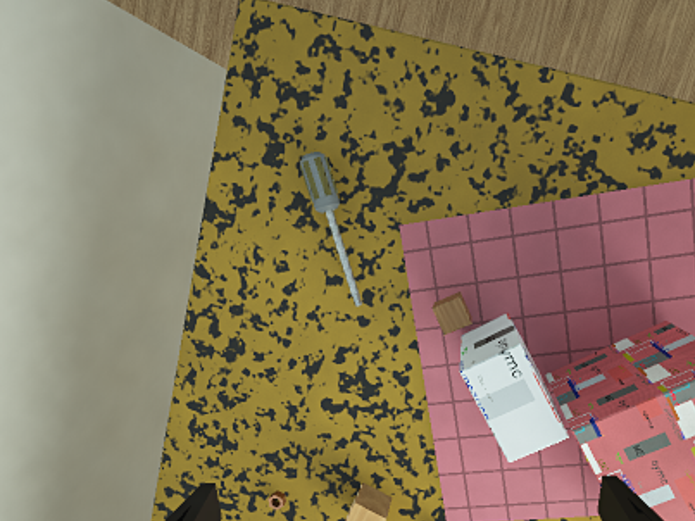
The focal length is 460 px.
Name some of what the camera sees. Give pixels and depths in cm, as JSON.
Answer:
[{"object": "box", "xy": [509, 389], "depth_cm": 26.3}, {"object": "nut", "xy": [276, 504], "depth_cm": 40.6}, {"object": "block", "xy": [452, 313], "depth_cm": 32.9}, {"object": "cube", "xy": [368, 514], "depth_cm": 35.8}, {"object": "screwdriver", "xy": [328, 202], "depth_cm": 34.9}]

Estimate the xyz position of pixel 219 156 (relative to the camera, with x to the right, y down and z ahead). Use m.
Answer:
(-0.097, -0.080, 0.387)

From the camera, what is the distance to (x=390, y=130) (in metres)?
0.350

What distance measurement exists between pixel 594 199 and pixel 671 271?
77 mm

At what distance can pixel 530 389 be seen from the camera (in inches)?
10.22

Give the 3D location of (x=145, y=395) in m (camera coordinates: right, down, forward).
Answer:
(-0.344, 0.241, 0.847)

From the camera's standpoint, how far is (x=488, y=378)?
10.45 inches

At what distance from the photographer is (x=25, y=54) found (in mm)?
506

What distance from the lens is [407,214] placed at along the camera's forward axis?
0.353 meters

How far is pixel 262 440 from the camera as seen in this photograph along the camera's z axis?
1.333ft

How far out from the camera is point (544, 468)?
34.4cm

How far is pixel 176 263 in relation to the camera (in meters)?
0.835
